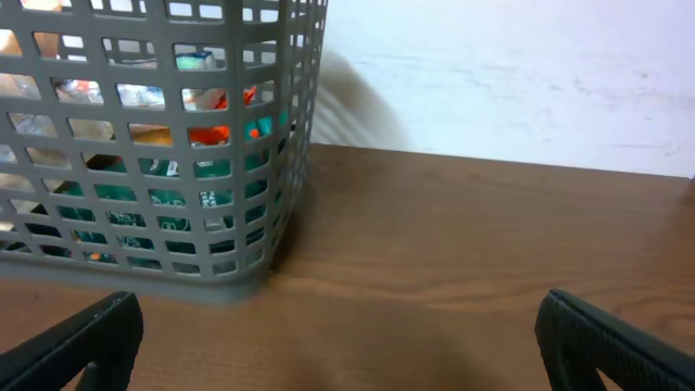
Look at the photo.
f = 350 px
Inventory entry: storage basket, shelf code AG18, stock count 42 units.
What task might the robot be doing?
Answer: Possibly handling items in a basket
Straight-line distance, the white wall located at (509, 77) to the spot at pixel (634, 213)?
Answer: About 0.264 m, straight-line.
ok so the spot at pixel (424, 238) and the spot at pixel (673, 131), which one is further away from the camera in this shot
Answer: My answer is the spot at pixel (673, 131).
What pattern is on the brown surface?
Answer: Wood grain
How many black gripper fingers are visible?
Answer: Two
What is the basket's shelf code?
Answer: The basket's shelf code is AG18.
depth of the white wall located at (509, 77)
Answer: The white wall located at (509, 77) sits about 0.549 m away.
